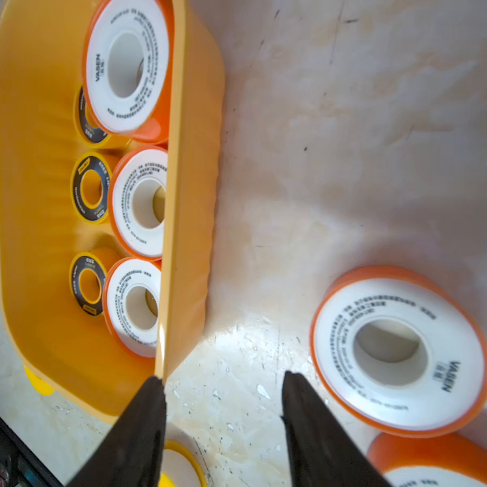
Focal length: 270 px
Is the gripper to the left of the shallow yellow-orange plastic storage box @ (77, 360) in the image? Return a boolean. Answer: false
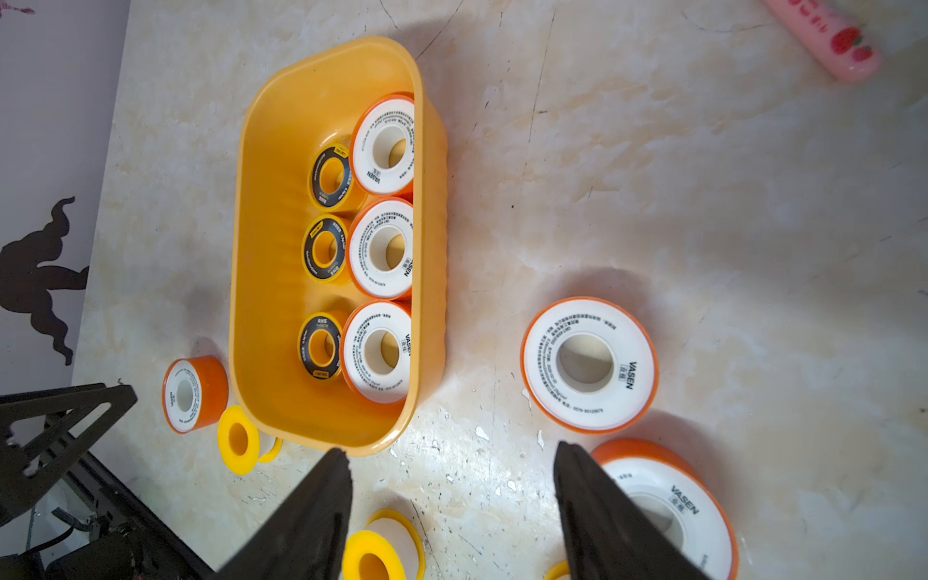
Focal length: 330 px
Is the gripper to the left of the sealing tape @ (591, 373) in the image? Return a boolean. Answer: true
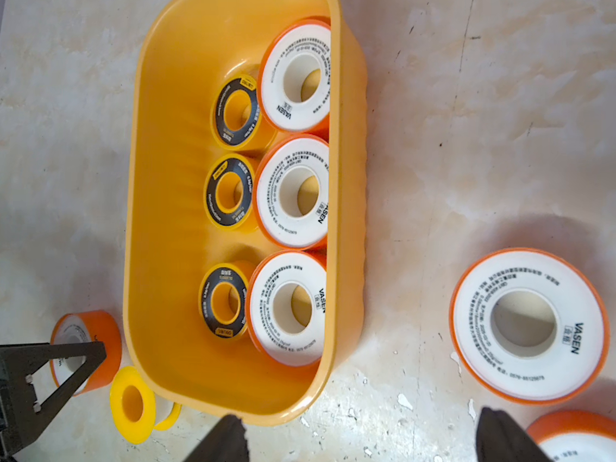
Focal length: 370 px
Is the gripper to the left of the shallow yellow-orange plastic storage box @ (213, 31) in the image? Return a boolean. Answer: false
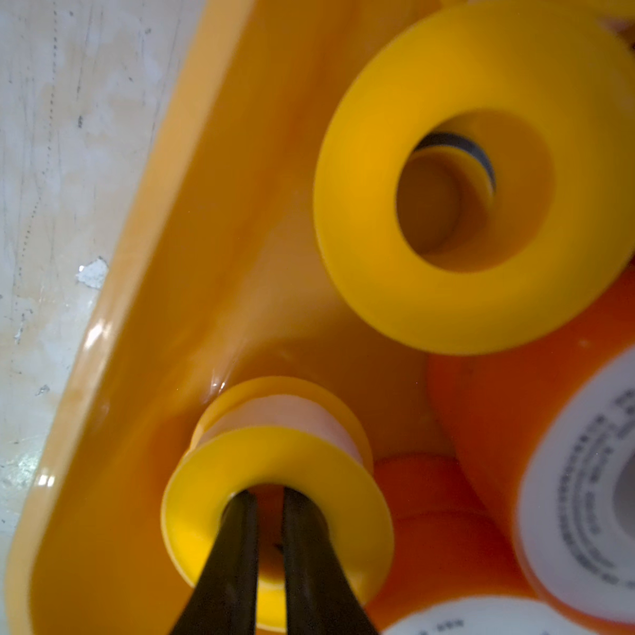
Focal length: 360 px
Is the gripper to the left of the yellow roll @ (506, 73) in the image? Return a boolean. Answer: true
